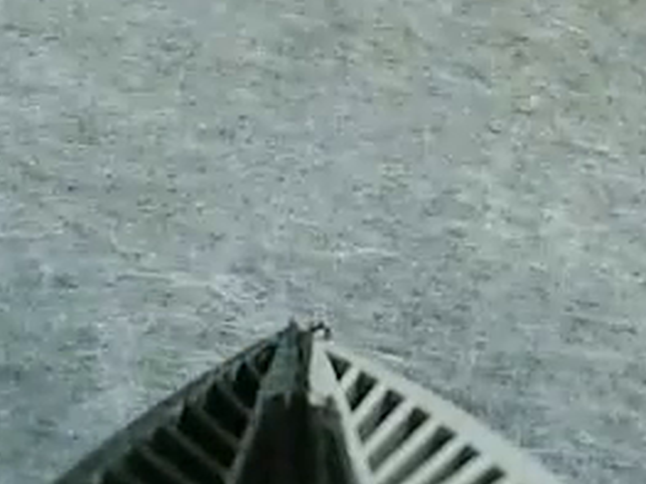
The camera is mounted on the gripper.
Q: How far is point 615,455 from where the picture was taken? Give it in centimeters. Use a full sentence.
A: The camera is separated from point 615,455 by 21.9cm.
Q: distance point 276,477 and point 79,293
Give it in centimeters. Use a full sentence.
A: Point 79,293 lies at a distance from point 276,477 of about 10.5cm.
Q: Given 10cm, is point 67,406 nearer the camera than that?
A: no
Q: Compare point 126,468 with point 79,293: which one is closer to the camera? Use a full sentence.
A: Depth-wise, of point 126,468 and point 79,293, the nearer is point 126,468.
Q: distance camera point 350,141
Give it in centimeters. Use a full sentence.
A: Point 350,141 sits 25.3cm from the camera.
